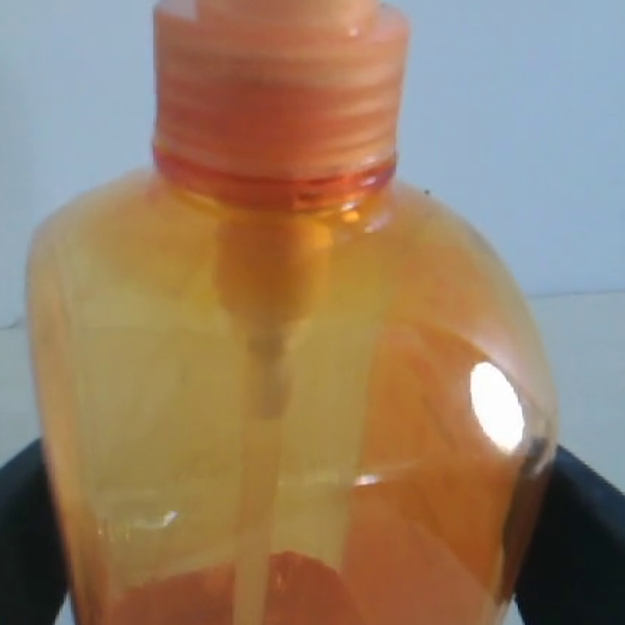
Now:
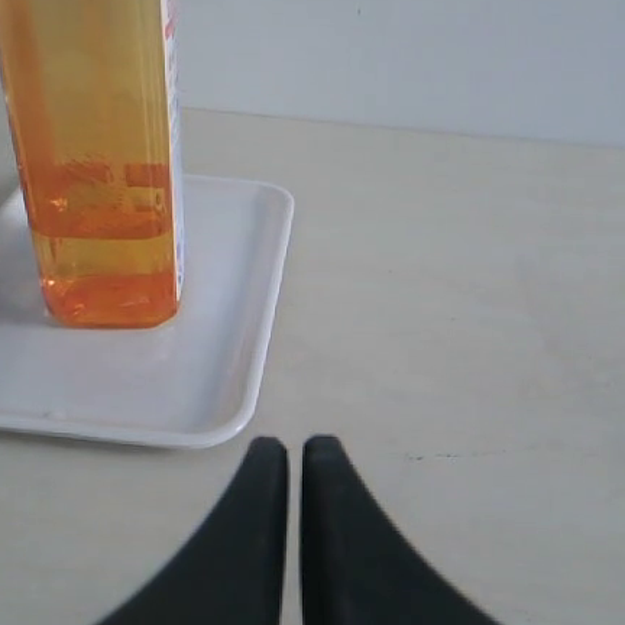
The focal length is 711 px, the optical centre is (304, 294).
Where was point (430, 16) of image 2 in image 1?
[481, 165]
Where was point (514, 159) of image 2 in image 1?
[614, 330]
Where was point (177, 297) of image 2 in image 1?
out of view
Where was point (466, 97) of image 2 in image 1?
[529, 255]
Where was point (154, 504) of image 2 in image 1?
out of view
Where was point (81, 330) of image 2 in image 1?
out of view
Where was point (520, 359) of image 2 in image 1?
out of view
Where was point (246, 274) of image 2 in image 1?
out of view
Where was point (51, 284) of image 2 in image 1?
out of view
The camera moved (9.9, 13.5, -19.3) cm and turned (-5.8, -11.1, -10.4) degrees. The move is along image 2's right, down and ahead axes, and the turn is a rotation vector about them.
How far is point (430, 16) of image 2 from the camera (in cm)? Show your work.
Same point in image 1: (481, 165)
Lens distortion: small
Without the rotation = (481, 165) rotated by (5.8, 11.1, 10.4) degrees = (672, 128)
Disparity in x = 672 - 430 = 242 px
Pixels from centre = 672 - 304 = 368 px
Depth = (focal length · move right - pixels from centre · move ahead) / disparity = (711 · 9.9 - 368 · (-19.3)) / 242 = (7038.9 - (-7102.4)) / 242 = 14141.3 / 242 = 58.4 cm
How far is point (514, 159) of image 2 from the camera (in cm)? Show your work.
Same point in image 1: (614, 330)
Lens distortion: small
Without the rotation = (614, 330) rotated by (5.8, 11.1, 10.4) degrees = (786, 333)
Disparity in x = 786 - 514 = 272 px
Pixels from centre = 786 - 304 = 482 px
Depth = (focal length · move right - pixels from centre · move ahead) / disparity = (711 · 9.9 - 482 · (-19.3)) / 272 = (7038.9 - (-9302.6)) / 272 = 16341.5 / 272 = 60.1 cm
